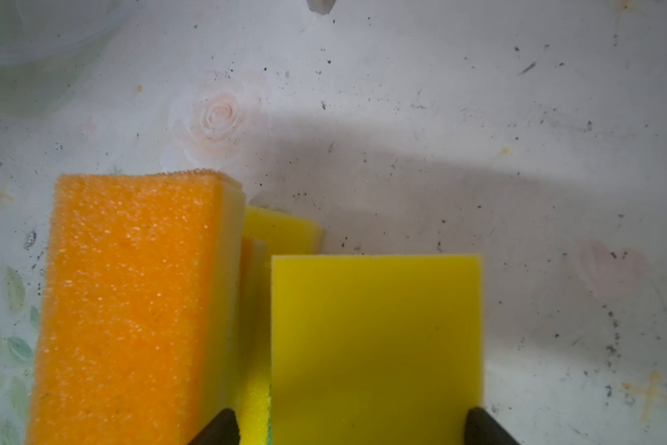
side-to-side offset of the orange sponge @ [137, 351] from fingertips
Report lengths in millimeters.

left by 75 millimetres

distance from camera to the orange sponge @ [137, 351] in millimeters?

97 millimetres

